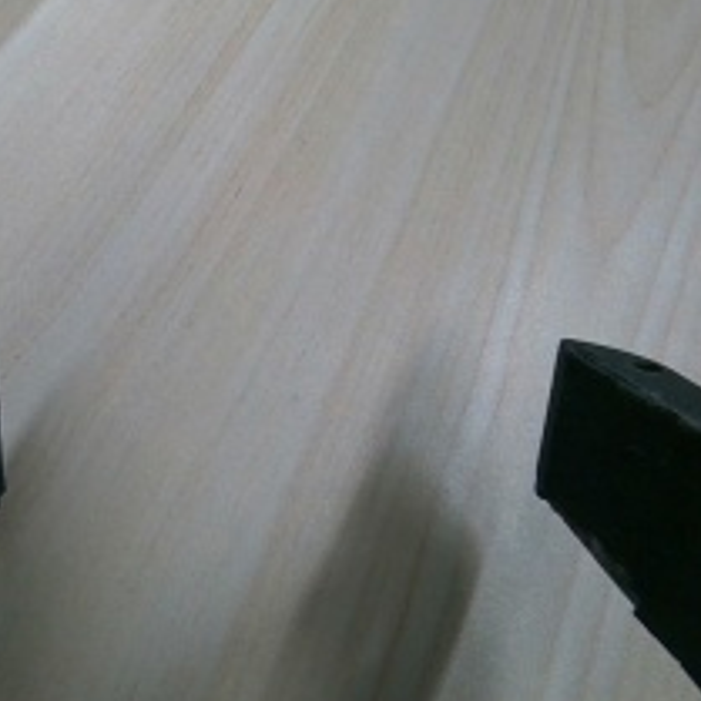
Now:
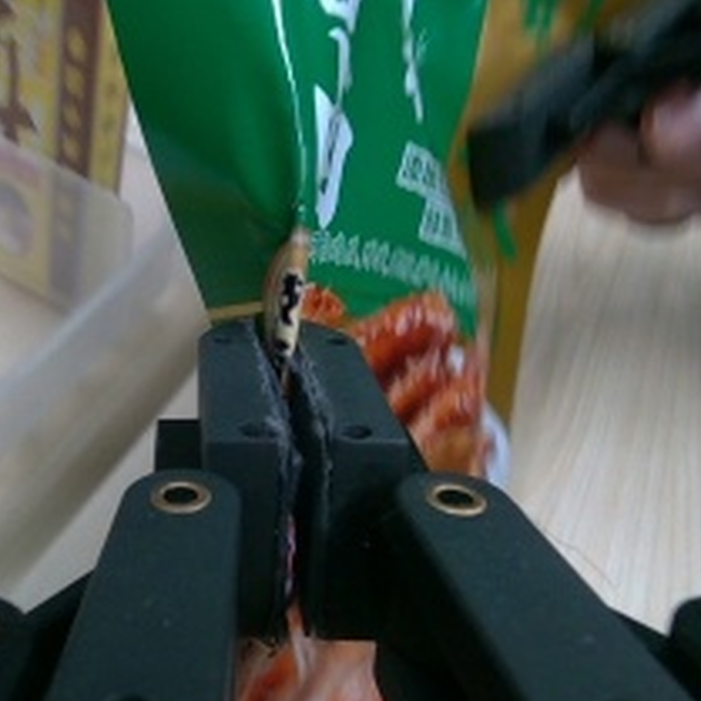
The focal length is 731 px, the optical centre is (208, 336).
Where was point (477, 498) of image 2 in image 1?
on the gripper
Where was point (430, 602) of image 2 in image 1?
on the gripper
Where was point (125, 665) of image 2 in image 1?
on the gripper
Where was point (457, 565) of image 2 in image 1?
on the gripper
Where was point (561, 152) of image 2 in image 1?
moved
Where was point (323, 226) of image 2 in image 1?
out of view
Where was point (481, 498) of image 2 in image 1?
on the gripper
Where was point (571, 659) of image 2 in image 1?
on the gripper
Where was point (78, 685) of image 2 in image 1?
on the gripper
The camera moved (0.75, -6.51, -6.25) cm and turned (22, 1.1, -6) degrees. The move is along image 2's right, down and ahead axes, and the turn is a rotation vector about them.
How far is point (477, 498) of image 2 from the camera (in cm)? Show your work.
Same point in image 1: it moves with the camera, so can't triangulate
Estimated depth ≈ 7.2 cm
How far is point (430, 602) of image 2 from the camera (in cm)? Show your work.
Same point in image 1: it moves with the camera, so can't triangulate
Estimated depth ≈ 6.2 cm
